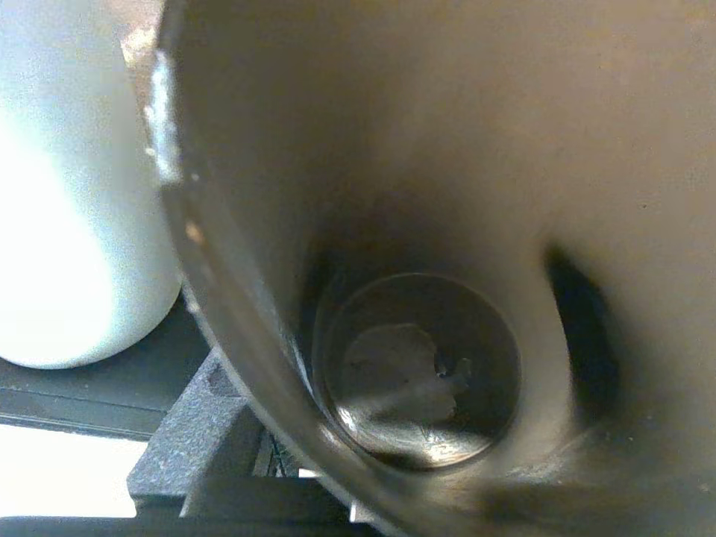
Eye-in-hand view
What distance is the spot at (121, 168) from the camera at? I need it in centimeters.
Answer: 12.2 cm
What distance is the spot at (79, 312) from the camera at? I need it in centimeters.
Answer: 13.1 cm
What distance is the spot at (2, 86) from the camera at? I need it in centimeters.
Answer: 9.1 cm
What distance is the spot at (39, 347) from the camera at? I need it in centimeters.
Answer: 13.6 cm
What distance is the spot at (118, 256) from the camera at? I need it in centimeters.
Answer: 13.0 cm
What distance is the spot at (18, 405) from the camera at? I need it in centimeters.
Answer: 13.9 cm
What depth does the camera see the spot at (127, 215) at? I need it in centimeters.
Answer: 12.9 cm
